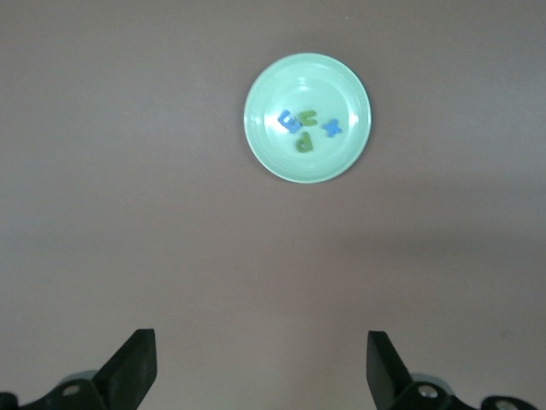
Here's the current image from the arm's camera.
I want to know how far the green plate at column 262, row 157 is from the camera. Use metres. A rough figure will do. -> 0.59 metres.
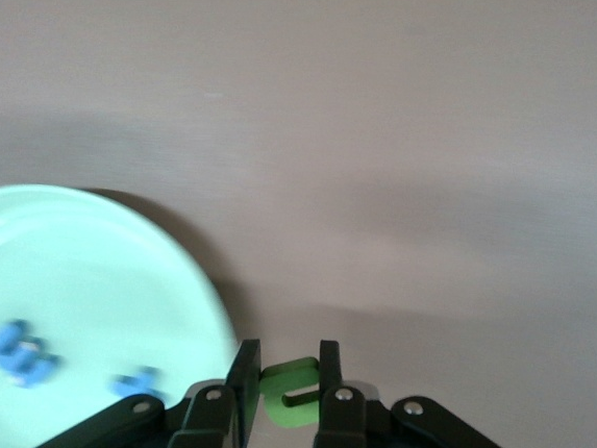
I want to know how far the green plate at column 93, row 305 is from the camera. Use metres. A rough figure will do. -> 0.23 metres.
